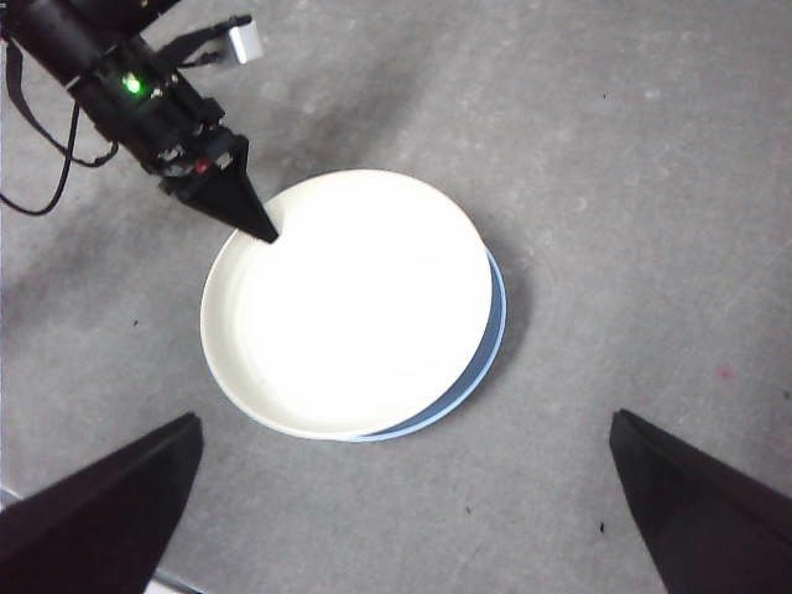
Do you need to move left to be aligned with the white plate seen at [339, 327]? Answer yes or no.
yes

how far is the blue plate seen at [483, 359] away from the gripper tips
approximately 26.4 centimetres

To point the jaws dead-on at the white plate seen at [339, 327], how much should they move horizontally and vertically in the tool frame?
left by 4.9 centimetres, then down by 9.9 centimetres

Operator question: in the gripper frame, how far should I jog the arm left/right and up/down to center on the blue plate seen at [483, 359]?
right by 5.3 centimetres, then down by 10.7 centimetres

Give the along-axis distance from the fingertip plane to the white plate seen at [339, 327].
approximately 27.2 centimetres

